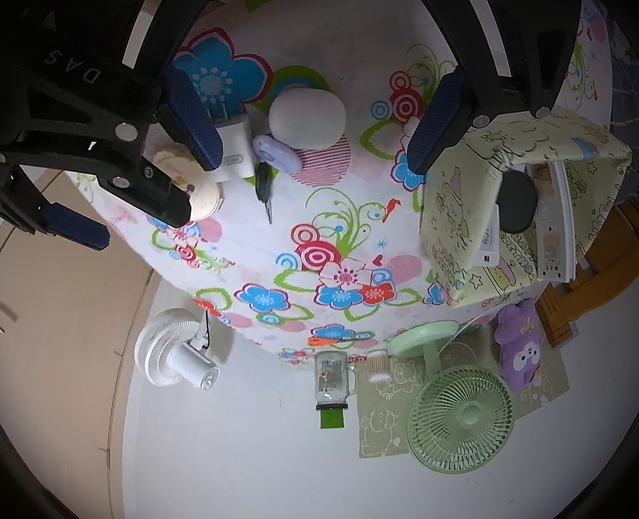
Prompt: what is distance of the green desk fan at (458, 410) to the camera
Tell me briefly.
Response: About 0.283 metres.

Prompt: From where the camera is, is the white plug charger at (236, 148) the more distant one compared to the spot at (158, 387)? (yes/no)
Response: no

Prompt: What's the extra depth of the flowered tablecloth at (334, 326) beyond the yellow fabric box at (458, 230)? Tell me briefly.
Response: by 0.280 metres

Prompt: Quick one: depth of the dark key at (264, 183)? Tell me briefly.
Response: The dark key at (264, 183) sits about 0.194 metres away.

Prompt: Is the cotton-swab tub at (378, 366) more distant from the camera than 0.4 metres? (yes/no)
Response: yes

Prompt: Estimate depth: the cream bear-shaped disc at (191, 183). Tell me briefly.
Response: Its depth is about 0.199 metres.

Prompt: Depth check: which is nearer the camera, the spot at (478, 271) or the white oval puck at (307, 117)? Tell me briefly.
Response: Pretty sure it's the white oval puck at (307, 117).

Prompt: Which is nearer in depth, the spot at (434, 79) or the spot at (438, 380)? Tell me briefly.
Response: The spot at (434, 79), it seems.

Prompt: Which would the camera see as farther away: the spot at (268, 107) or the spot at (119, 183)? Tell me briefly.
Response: The spot at (268, 107) is the more distant one.

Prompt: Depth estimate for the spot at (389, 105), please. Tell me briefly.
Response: It's 0.162 metres away.

